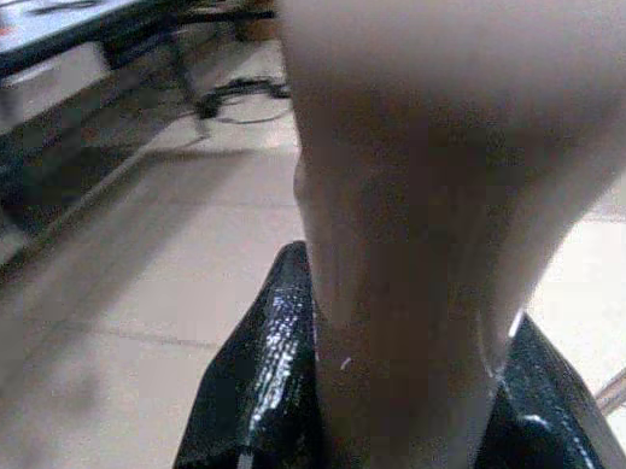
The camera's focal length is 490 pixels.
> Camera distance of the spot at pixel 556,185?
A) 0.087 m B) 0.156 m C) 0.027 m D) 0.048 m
D
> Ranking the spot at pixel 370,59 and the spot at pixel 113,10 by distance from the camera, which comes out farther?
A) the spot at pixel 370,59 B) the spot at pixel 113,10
B
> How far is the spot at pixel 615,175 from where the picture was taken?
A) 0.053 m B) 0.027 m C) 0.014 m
A
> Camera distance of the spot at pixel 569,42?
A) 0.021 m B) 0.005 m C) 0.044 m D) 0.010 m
C
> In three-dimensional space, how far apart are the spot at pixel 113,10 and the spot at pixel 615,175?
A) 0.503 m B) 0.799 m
B
